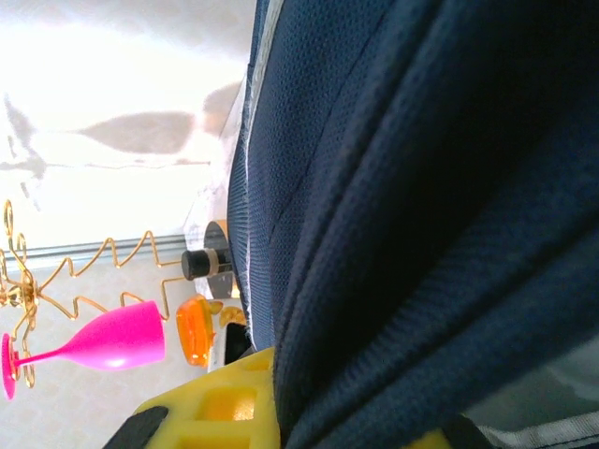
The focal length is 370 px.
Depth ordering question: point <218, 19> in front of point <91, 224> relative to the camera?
Yes.

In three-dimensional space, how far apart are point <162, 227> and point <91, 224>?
Roughly 16.2 cm.

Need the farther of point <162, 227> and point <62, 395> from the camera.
Point <162, 227>.

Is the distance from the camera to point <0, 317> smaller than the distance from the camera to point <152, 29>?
No.

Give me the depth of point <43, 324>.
Roughly 75.7 cm.

